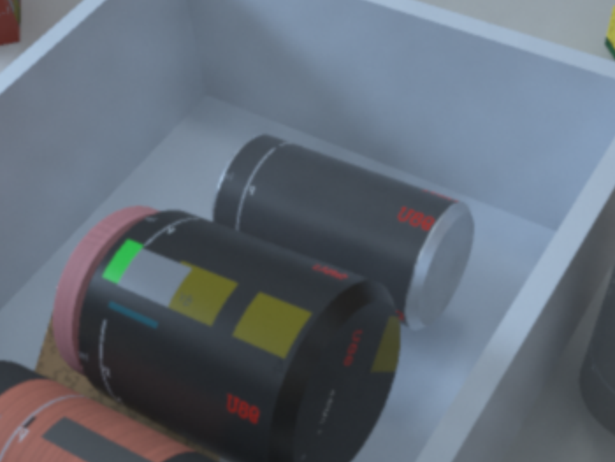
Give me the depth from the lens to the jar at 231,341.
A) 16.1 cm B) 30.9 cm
B
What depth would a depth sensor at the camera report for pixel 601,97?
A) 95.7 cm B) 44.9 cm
B
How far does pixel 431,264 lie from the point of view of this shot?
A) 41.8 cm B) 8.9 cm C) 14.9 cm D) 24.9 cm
A
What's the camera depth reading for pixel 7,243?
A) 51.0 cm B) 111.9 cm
A
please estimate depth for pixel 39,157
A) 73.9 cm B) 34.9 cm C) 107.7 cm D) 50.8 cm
D
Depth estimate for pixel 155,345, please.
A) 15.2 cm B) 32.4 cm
B
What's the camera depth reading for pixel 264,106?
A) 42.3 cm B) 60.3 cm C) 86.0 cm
B
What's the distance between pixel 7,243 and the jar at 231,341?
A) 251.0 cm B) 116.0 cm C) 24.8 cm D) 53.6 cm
C
